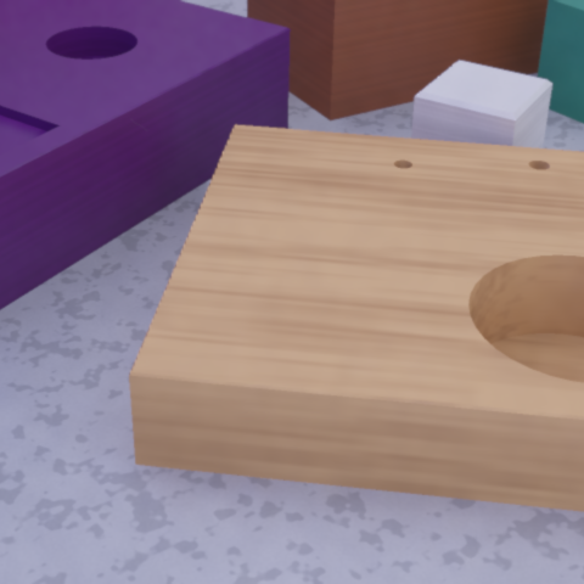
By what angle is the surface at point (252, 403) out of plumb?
~0 degrees.

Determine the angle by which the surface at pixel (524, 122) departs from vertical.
~0 degrees.

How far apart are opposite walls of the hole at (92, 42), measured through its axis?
~2.9 cm.

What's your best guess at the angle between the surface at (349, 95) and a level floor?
~90 degrees.

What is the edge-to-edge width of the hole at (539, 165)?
~0.6 cm.

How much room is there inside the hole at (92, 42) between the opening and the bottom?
~1.0 cm.

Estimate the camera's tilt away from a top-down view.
~57 degrees.

